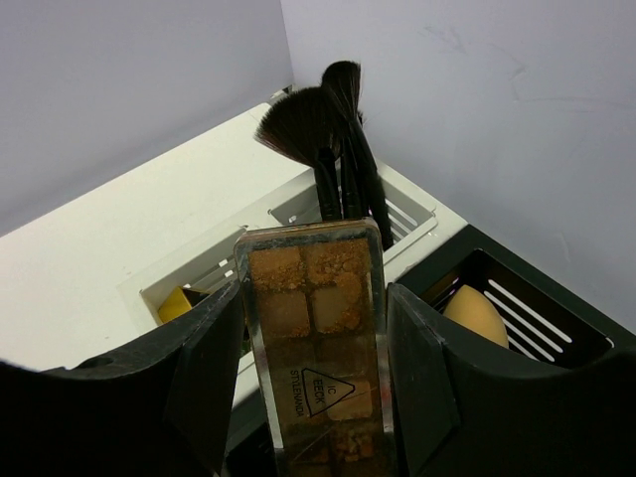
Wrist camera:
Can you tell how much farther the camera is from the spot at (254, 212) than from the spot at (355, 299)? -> 123 mm
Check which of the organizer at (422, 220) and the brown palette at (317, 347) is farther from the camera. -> the organizer
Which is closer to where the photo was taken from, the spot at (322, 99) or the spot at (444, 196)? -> the spot at (322, 99)
